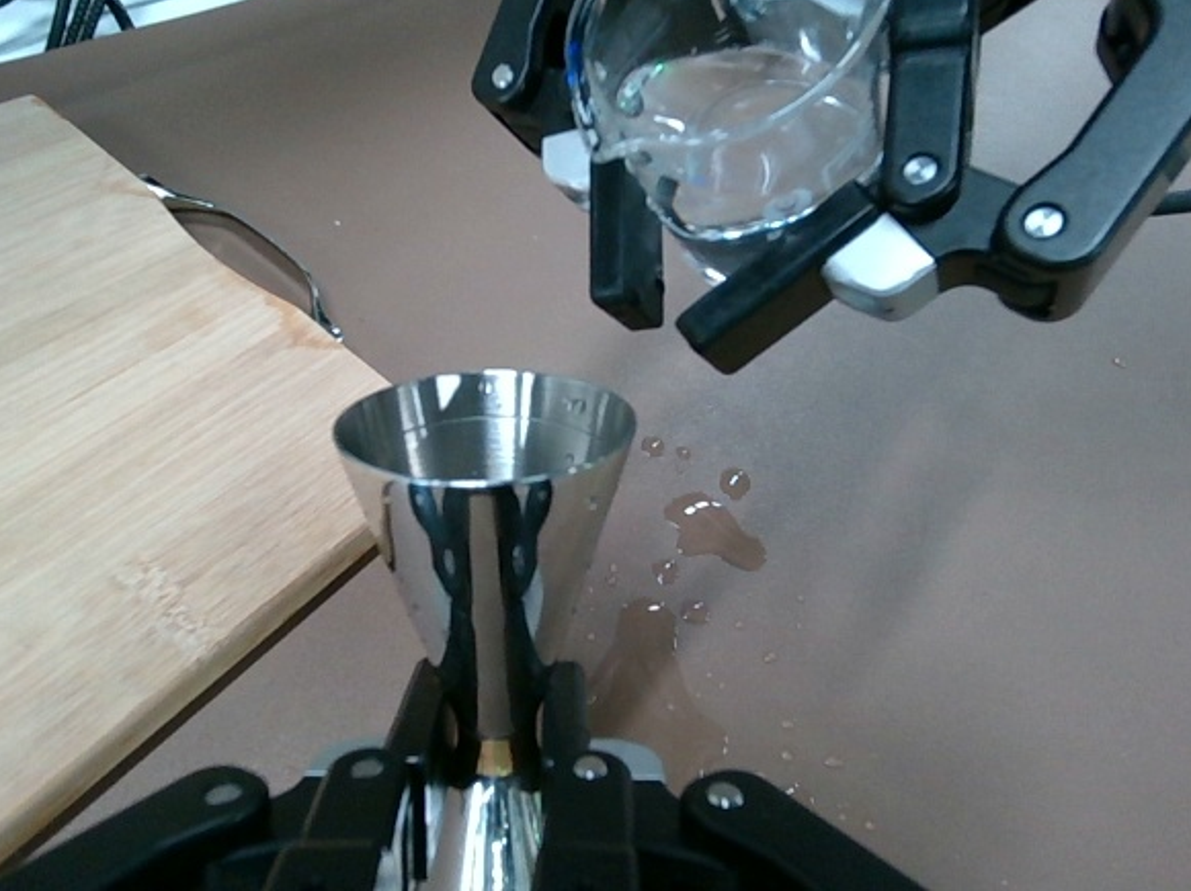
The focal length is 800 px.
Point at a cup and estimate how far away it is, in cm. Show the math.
Pixel: (730, 25)
Opposite edges: (568, 75), (882, 75)
Size in the image = 882 − 568 = 314 px
Real size ≈ 5.7 cm
Depth = focal length × real size / size in the image = 800 × 5.7 / 314 = 14.5 cm
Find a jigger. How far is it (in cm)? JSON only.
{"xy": [470, 531], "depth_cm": 10.9}
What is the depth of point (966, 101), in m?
0.13
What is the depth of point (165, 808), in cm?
10.7
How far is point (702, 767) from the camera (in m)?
0.22
